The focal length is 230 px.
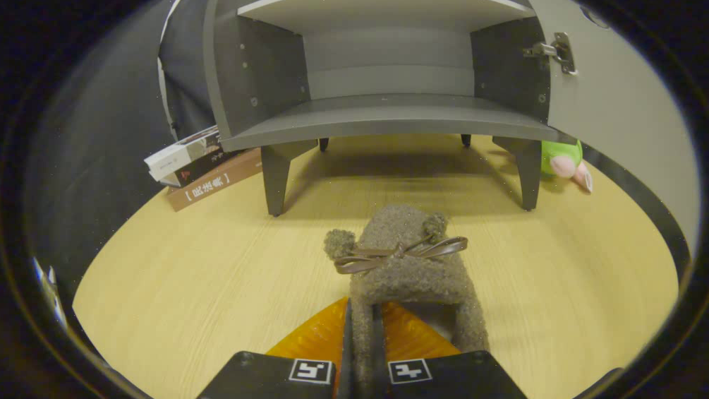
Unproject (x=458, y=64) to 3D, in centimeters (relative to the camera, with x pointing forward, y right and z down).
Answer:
(33.9, 19.5, -30.4)

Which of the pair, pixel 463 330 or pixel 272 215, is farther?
pixel 272 215

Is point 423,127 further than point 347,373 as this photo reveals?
Yes

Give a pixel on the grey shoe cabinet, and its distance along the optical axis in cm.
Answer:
[389,58], 35.8 cm

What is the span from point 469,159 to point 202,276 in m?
0.462

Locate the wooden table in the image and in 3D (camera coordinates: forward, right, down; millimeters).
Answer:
(205, 284), at (193, -160, 99)

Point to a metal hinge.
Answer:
[554,51]

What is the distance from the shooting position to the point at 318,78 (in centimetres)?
39.4

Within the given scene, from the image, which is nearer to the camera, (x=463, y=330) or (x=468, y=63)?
(x=463, y=330)

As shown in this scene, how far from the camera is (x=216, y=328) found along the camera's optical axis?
14.4 centimetres

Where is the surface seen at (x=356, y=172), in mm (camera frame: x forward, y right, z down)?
(374, 3, -50)

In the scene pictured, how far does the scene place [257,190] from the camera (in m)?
0.366

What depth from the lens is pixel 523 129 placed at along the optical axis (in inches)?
6.29

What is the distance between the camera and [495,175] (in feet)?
1.077

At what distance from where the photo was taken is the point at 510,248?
0.192 meters

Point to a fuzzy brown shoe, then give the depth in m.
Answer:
(406,264), 0.125 m

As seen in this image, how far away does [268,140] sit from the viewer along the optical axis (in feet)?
0.665

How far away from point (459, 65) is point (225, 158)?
1.684 feet

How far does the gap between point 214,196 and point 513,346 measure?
482 millimetres

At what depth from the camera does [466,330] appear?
105 mm

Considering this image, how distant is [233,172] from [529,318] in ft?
1.620
